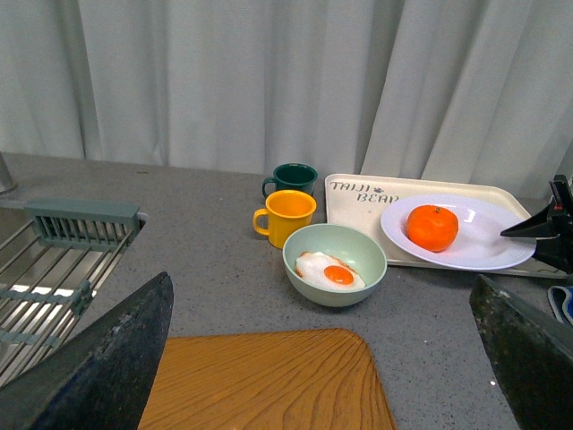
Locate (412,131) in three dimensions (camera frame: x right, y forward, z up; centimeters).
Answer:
(24.5, 69.0, 17.2)

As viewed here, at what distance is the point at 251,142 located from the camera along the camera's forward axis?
2.376 feet

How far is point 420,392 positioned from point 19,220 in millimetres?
703

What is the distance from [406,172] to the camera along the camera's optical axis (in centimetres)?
74.2

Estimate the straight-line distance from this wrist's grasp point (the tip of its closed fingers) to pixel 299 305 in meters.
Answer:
0.37

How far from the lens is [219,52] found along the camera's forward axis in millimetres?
632

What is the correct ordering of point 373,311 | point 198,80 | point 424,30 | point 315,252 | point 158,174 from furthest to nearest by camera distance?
point 158,174
point 198,80
point 424,30
point 315,252
point 373,311

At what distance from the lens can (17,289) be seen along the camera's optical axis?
21.68 inches

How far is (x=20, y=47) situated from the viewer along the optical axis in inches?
25.89

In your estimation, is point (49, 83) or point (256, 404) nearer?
point (256, 404)

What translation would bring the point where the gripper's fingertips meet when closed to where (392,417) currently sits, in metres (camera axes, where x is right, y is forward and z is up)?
(0.092, 0.237, -0.170)

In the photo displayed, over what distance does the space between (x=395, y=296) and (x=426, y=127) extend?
0.37 m

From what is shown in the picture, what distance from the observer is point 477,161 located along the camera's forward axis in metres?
0.71

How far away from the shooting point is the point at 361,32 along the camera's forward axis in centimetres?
59.2

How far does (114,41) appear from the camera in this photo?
2.078 feet

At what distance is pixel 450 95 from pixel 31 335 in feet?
2.48

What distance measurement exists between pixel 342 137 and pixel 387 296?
0.34m

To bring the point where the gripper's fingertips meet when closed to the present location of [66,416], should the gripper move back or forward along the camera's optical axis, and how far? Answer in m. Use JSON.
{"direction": "back", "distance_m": 0.043}

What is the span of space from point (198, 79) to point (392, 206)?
1.392 ft

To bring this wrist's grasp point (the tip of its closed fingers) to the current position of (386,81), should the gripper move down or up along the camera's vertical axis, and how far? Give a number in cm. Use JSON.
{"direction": "up", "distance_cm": 26.2}

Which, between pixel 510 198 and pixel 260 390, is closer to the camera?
pixel 260 390

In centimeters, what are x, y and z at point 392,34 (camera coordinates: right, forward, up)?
(18.2, 60.5, 31.7)

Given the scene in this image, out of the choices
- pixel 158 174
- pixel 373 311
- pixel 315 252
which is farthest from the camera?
pixel 158 174

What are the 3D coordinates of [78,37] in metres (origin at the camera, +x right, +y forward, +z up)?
(-0.385, 0.657, 0.340)

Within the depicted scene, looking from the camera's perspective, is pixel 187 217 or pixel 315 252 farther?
pixel 187 217

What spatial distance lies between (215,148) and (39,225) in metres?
0.35

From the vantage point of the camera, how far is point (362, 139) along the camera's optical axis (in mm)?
715
